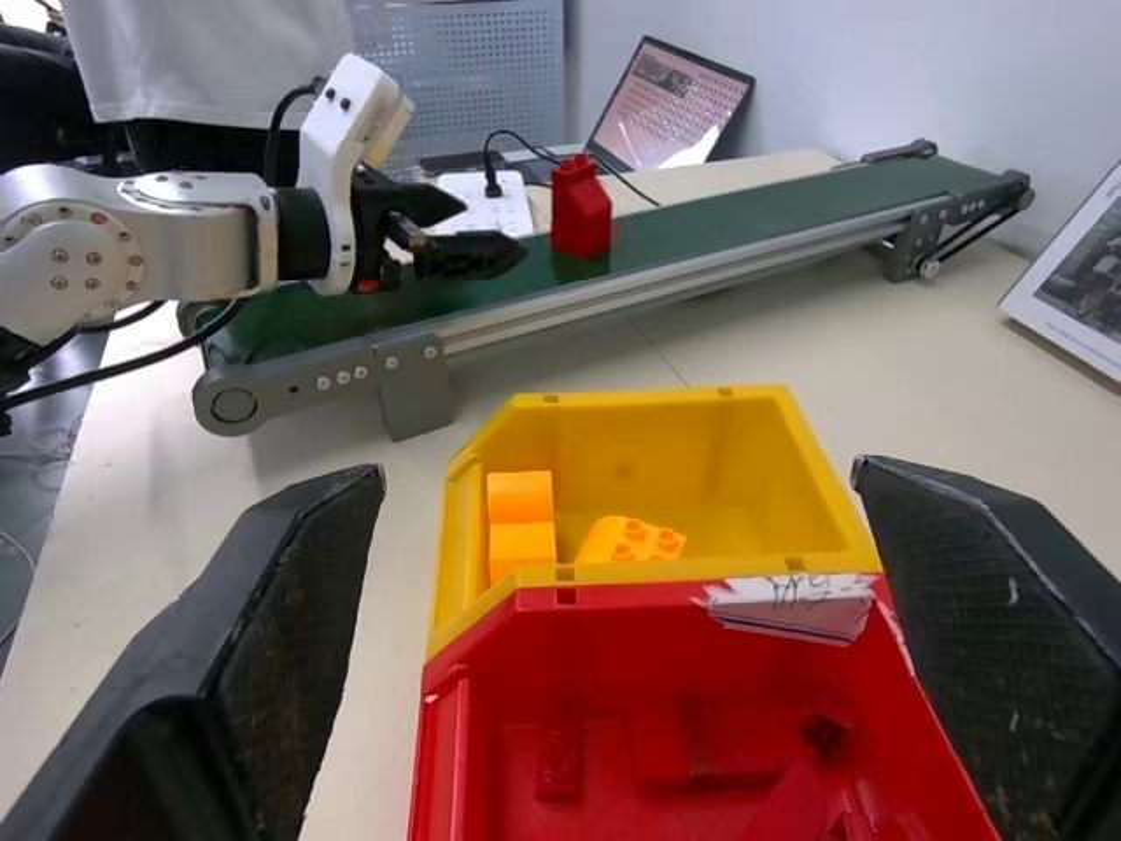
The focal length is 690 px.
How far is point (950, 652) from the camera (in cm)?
7.8
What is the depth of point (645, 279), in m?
0.470
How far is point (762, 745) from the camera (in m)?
0.258
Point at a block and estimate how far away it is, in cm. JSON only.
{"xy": [617, 538], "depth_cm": 31.0}
